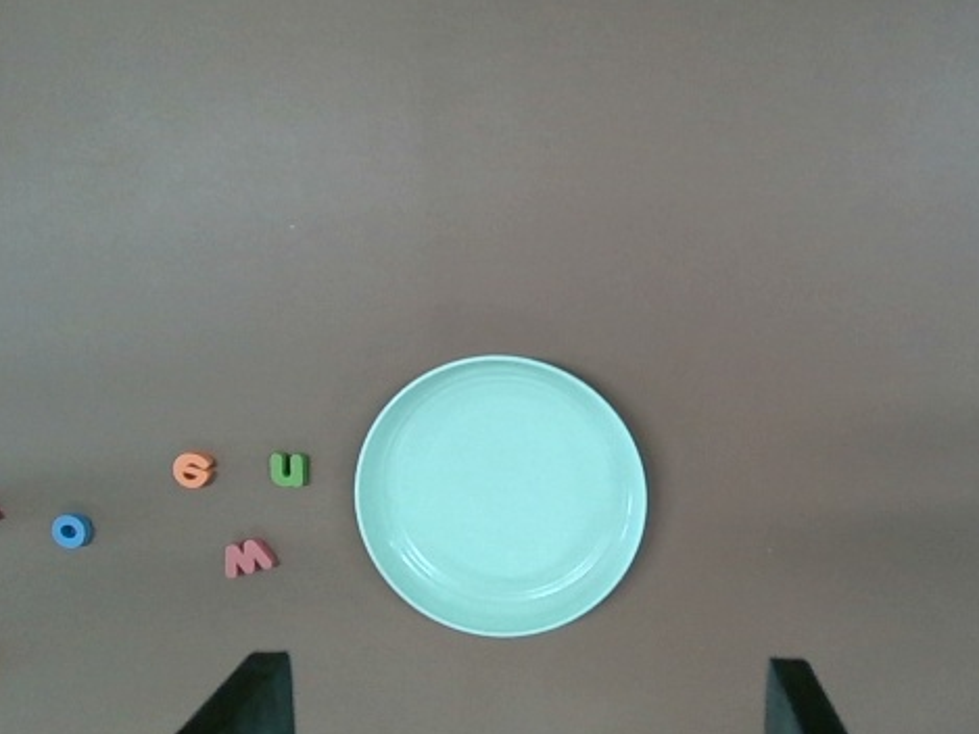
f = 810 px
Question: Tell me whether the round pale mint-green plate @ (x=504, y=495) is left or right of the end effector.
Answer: Left.

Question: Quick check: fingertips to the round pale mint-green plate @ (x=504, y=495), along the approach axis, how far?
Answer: Approx. 39.8 cm.

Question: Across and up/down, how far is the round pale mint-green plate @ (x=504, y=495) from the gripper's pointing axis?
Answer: Left by 4.5 cm, down by 6.6 cm.

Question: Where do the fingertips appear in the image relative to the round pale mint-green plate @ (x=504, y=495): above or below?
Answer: Below.

